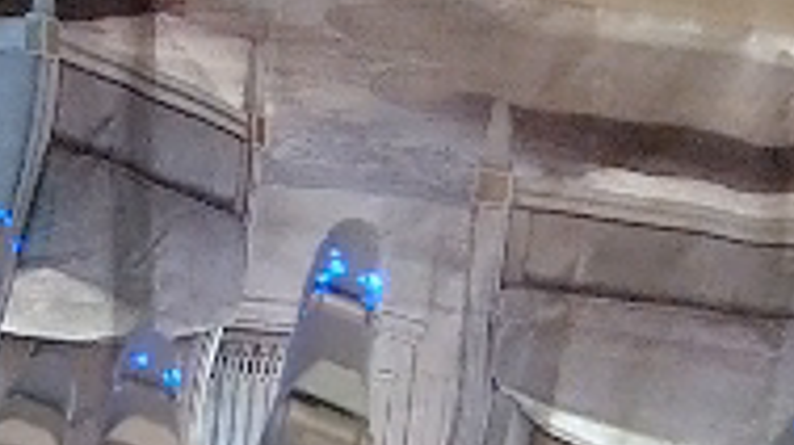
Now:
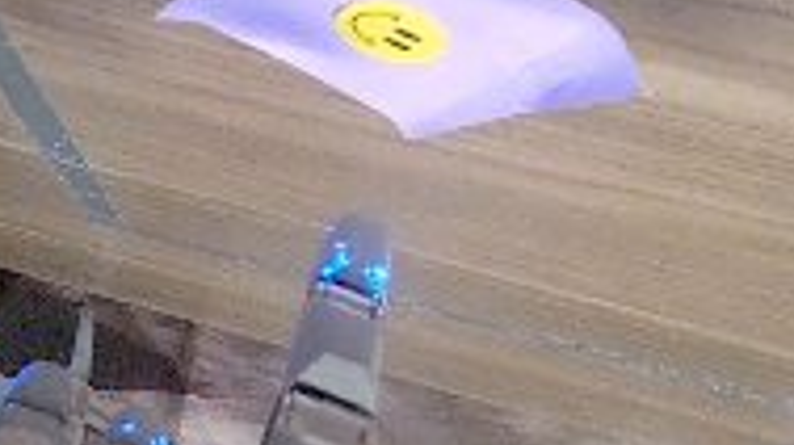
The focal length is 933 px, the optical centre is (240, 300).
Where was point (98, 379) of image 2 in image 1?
[64, 14]
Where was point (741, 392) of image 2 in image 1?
out of view
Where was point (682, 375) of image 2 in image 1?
out of view
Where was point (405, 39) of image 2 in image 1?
out of view
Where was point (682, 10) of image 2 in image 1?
out of view
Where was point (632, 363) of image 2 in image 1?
out of view
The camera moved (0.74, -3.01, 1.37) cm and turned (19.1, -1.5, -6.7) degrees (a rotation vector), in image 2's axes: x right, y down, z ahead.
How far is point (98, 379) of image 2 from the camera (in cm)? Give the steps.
Match in image 1: (64, 14)
Lens distortion: small, but non-square pixels can throw off triangulation
Estimated depth ≈ 71.8 cm
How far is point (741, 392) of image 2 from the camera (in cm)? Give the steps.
Match in image 1: out of view, so can't triangulate
Estimated depth ≈ 42.9 cm
